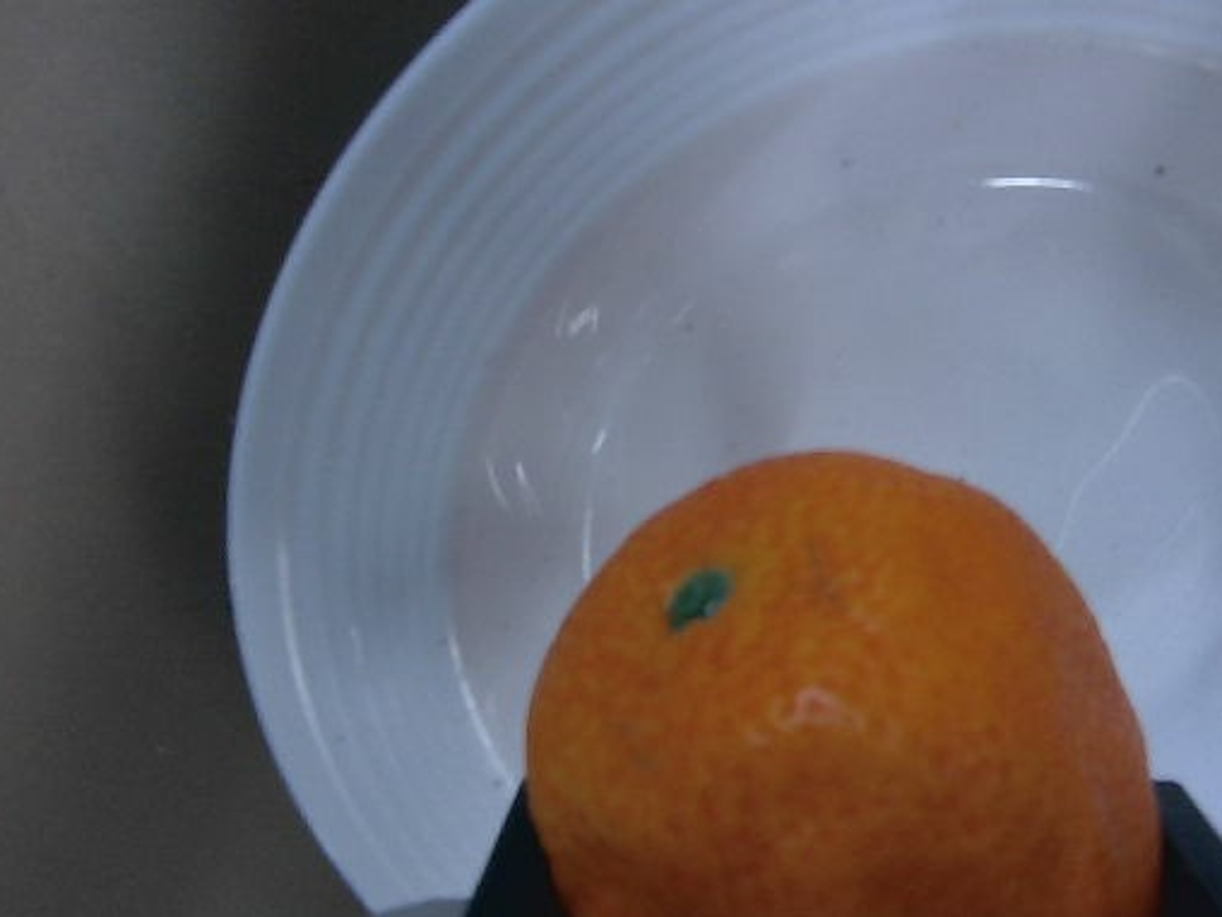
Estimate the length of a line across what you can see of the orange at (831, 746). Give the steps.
True size ~ 7.5 cm
Endpoints: (528, 746), (1143, 746)
Size in the image = 1143 - 528 = 615 px
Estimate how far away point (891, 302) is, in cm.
16.7
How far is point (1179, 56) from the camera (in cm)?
13.9
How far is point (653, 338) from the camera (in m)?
0.168
